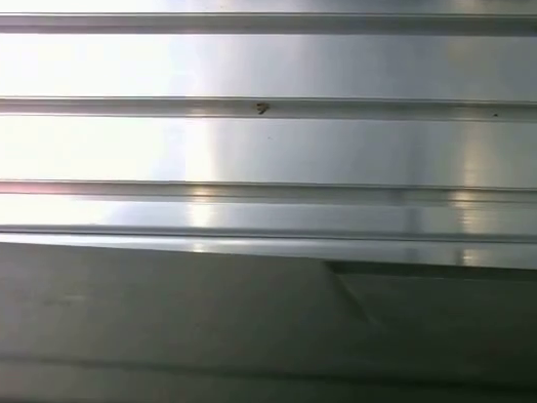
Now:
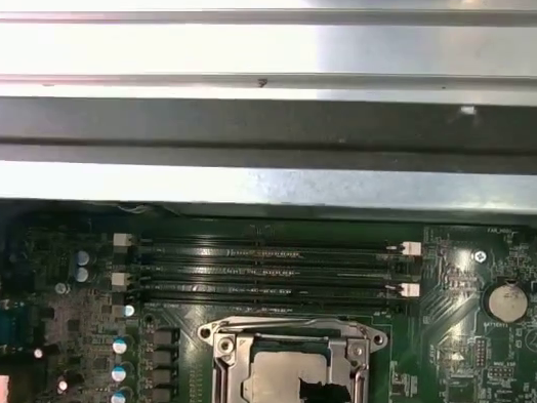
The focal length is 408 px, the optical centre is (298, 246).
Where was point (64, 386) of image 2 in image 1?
out of view
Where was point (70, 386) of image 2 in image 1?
out of view
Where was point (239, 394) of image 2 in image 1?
out of view
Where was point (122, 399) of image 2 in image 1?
out of view
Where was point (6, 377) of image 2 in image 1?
out of view
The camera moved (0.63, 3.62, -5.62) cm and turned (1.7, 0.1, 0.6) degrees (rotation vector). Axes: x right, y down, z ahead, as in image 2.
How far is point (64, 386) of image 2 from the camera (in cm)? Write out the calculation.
Match in image 1: out of view, so can't triangulate
Estimated depth ≈ 21.4 cm
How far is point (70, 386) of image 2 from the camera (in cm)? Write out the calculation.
Match in image 1: out of view, so can't triangulate
Estimated depth ≈ 21.8 cm
